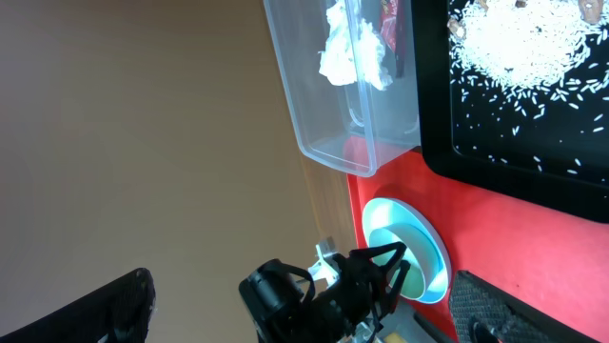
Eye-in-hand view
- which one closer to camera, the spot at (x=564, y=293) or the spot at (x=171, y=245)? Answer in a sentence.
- When the spot at (x=564, y=293) and the spot at (x=171, y=245) are compared by distance to the camera, the closer is the spot at (x=564, y=293).
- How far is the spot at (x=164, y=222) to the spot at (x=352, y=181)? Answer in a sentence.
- The straight-line distance between the spot at (x=164, y=222) and the spot at (x=352, y=181) is 39.6 centimeters.
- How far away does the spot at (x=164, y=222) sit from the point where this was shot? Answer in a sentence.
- In camera coordinates, the spot at (x=164, y=222) has a depth of 64.0 centimeters.
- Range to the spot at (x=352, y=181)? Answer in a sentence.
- From the viewpoint of this photo, the spot at (x=352, y=181) is 57.6 centimeters away.
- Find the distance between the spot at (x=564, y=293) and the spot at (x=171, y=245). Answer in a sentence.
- The Euclidean distance from the spot at (x=564, y=293) to the spot at (x=171, y=245) measures 64.5 centimeters.
